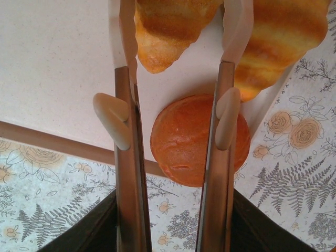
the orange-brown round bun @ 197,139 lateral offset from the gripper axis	Right by 2 centimetres.
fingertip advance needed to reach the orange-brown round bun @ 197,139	7 centimetres.
